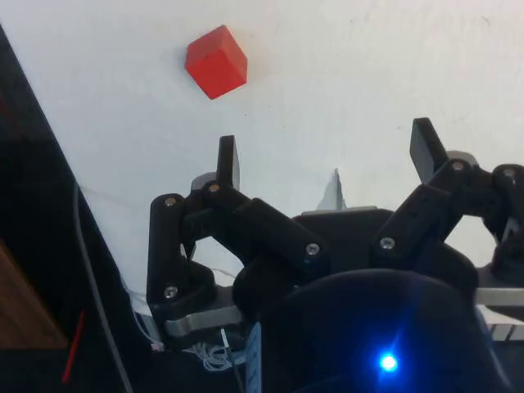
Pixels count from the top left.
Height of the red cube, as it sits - 5 centimetres
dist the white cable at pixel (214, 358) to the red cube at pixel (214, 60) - 71 centimetres
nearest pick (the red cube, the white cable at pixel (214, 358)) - the red cube
